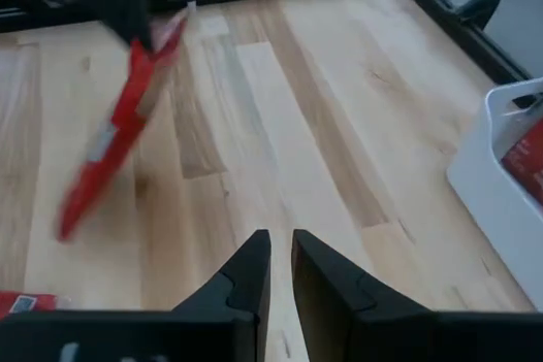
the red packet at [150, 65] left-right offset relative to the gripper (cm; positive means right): -7
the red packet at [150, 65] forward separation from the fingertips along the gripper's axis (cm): 11
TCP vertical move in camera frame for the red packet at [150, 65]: up
